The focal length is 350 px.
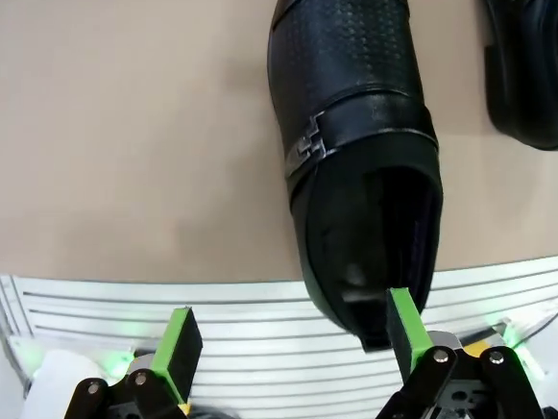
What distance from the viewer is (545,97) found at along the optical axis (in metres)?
0.17

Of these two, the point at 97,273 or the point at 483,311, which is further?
the point at 483,311

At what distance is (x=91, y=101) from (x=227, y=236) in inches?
5.58

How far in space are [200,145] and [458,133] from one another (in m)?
0.19

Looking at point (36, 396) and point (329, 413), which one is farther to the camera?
point (329, 413)

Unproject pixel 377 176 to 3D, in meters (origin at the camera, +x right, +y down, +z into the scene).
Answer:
(0.049, -0.016, 0.167)

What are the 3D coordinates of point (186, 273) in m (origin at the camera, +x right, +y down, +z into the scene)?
(-0.072, 0.050, 0.262)

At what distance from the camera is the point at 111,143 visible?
22.7 cm

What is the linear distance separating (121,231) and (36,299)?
31.9 centimetres

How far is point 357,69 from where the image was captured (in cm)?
15.9

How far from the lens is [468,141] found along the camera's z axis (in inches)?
9.57

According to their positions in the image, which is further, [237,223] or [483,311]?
[483,311]

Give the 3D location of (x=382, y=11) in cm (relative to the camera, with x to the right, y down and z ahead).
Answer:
(5.7, -11.1, 16.7)

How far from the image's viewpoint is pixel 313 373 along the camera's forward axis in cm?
48.3

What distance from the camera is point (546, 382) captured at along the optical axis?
1.314 feet

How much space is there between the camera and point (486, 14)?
0.21m

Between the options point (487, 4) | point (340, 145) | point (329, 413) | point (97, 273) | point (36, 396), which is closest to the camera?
point (340, 145)

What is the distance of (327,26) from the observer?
16.5 centimetres

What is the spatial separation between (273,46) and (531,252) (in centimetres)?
30.4

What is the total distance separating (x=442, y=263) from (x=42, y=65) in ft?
1.19

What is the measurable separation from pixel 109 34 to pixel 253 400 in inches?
20.54

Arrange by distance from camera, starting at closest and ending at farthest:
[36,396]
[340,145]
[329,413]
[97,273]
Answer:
[340,145] < [97,273] < [36,396] < [329,413]

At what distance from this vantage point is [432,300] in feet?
1.48
